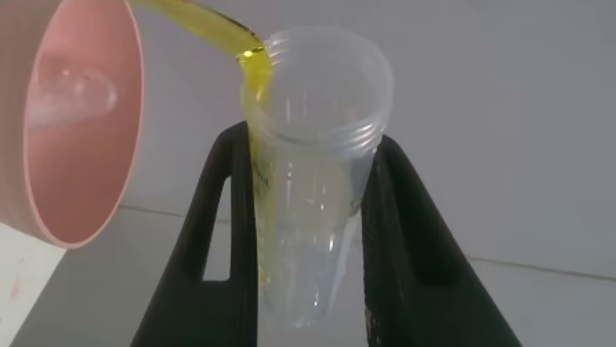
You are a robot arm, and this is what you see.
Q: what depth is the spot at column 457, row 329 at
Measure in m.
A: It's about 0.073m away.
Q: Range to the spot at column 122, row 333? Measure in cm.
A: Estimated at 61.3cm.
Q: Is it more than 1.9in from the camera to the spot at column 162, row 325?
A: Yes
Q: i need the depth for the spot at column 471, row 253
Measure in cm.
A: 47.8cm.
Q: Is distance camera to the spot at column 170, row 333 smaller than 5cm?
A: No
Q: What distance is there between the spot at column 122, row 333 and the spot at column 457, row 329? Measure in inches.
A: Close to 25.3in.
